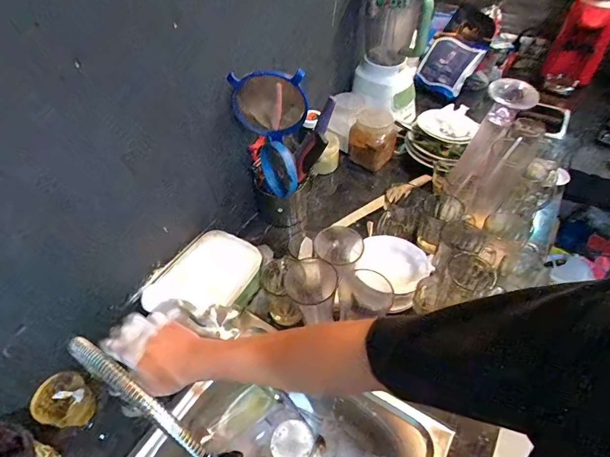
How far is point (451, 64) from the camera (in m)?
1.13
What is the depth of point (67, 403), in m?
0.54
